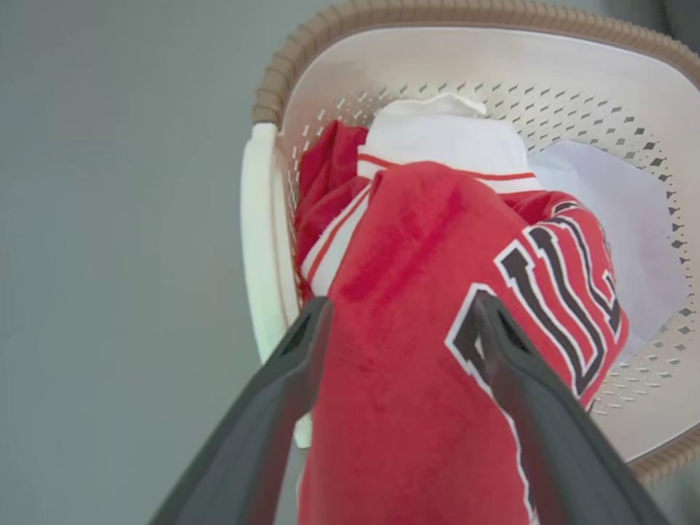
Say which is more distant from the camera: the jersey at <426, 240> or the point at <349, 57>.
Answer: point at <349, 57>
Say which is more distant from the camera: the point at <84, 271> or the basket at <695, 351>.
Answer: point at <84, 271>
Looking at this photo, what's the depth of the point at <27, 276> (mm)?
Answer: 259
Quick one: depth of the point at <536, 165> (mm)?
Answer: 296
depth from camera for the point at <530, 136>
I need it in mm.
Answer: 281
